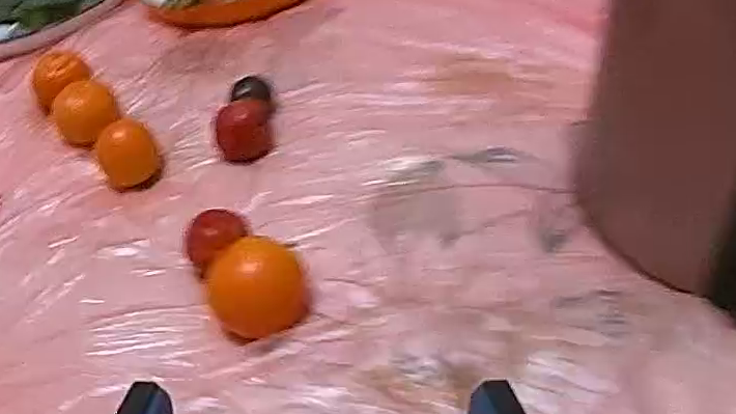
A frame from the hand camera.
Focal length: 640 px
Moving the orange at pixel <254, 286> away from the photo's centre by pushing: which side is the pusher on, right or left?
right
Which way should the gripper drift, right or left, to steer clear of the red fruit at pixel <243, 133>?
right
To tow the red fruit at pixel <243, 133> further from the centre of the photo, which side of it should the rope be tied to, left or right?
left
